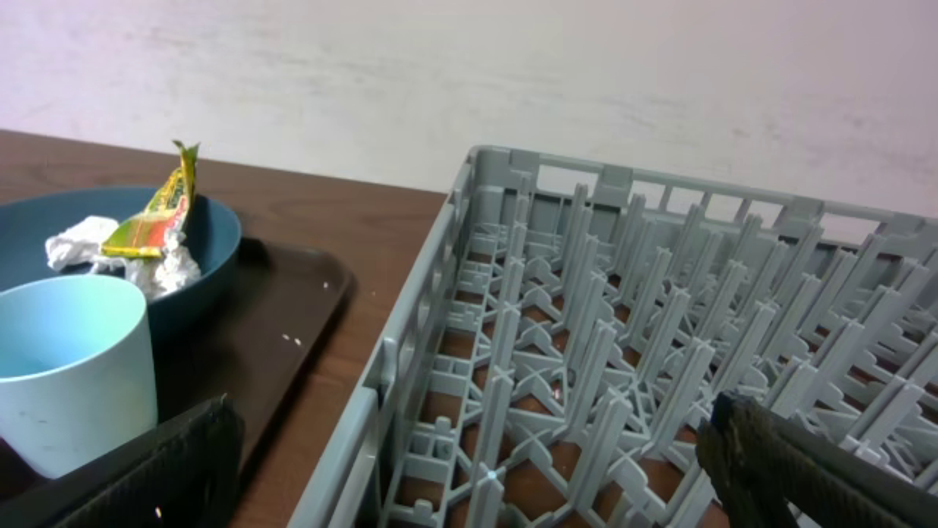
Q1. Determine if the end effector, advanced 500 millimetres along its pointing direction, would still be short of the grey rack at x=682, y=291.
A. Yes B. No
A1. B. No

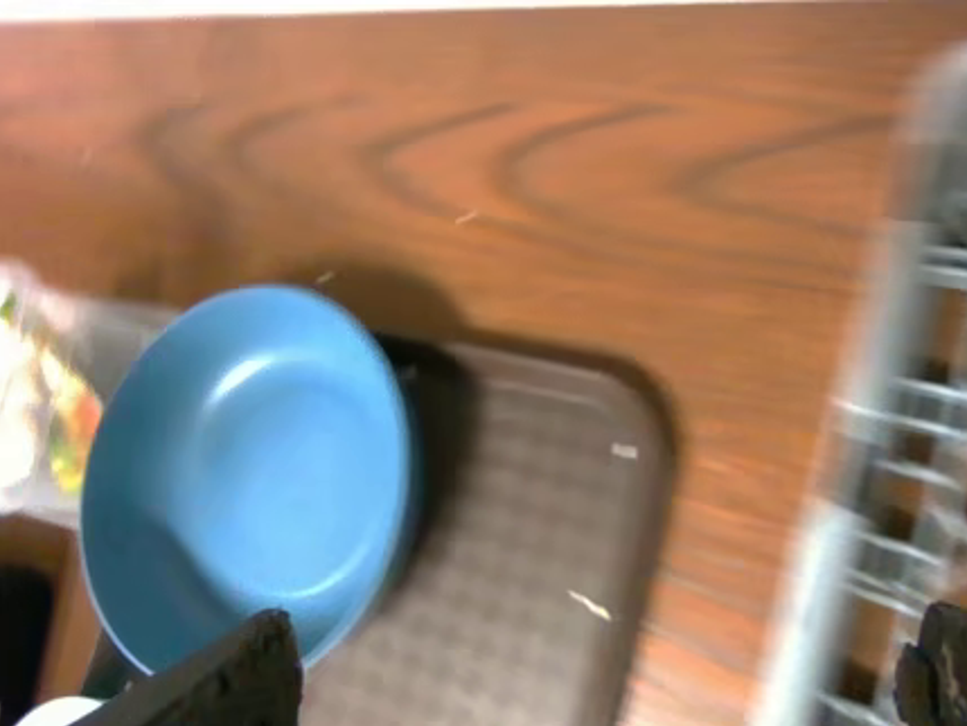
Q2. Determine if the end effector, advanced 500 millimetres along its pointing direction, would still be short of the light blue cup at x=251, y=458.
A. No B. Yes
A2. A. No

